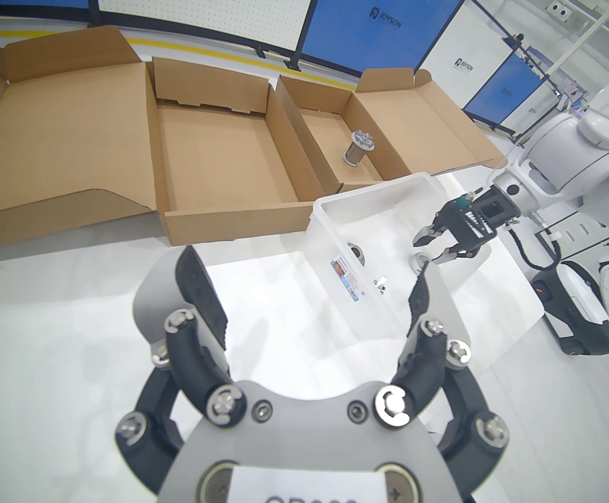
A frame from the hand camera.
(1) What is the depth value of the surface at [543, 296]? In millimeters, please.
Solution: 1425
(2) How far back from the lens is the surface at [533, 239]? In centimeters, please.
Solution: 190.6
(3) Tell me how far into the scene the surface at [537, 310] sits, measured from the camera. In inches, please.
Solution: 19.8
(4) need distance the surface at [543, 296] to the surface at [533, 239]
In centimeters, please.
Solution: 77.2
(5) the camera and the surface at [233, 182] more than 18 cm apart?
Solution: Yes
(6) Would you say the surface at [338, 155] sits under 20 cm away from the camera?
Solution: No
